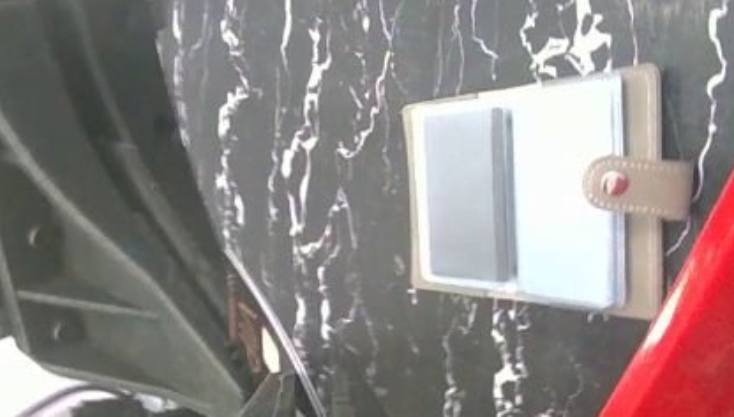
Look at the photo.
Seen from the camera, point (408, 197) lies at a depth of 45.3 centimeters.
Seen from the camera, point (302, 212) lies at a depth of 55.3 centimeters.
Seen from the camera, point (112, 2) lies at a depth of 20.7 centimeters.
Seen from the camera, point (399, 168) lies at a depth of 46.0 centimeters.
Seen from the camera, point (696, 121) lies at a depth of 31.0 centimeters.
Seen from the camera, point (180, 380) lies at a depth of 19.4 centimeters.
